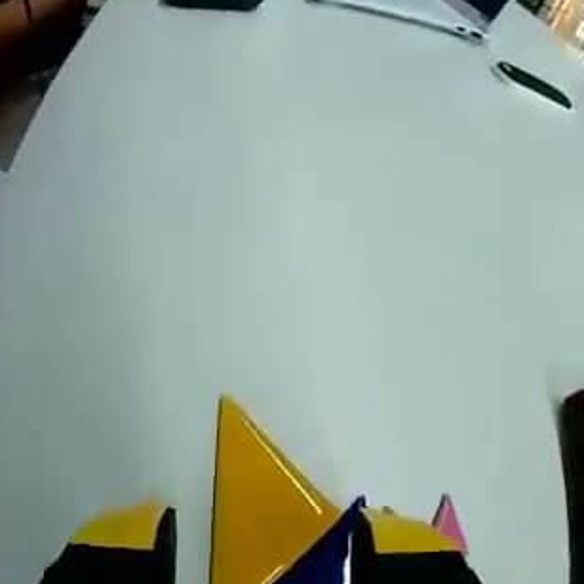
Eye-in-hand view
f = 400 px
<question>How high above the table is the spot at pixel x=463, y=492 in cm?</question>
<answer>0.0 centimeters</answer>
